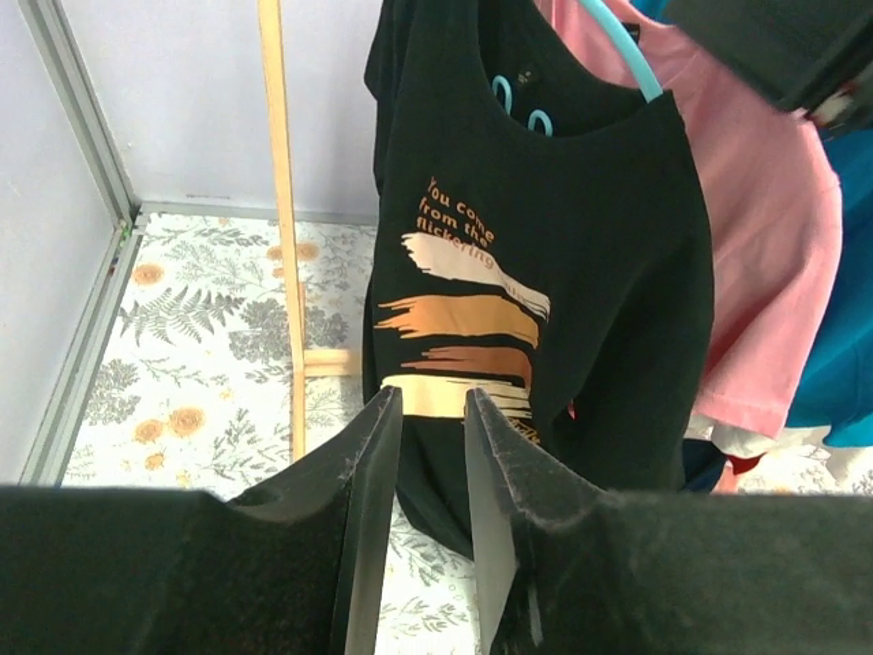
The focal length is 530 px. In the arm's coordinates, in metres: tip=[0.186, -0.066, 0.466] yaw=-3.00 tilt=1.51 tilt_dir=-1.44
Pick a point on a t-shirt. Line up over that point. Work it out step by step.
T-shirt: at (540, 279)
Where the gripper would land: (353, 626)
Gap right in the image ≈ 0.110 m
Gap up in the image ≈ 0.205 m
Image right, in the arm's axes = (cos(yaw), sin(yaw)) = (cos(-3.00), sin(-3.00)) = (-0.990, -0.141)
Image up, in the arm's axes = (-sin(yaw), cos(yaw)) = (0.141, -0.990)
Move = gap right · image right + gap up · image up = 0.110 · (-0.990, -0.141) + 0.205 · (0.141, -0.990) = (-0.080, -0.218) m
New position = tip + move = (0.186, -0.066) + (-0.080, -0.218) = (0.106, -0.284) m
Length of the move = √((-0.080)² + (-0.218)²) = 0.232 m
Lined up before the move (within 0.02 m)? 0.232 ≥ 0.02, so no
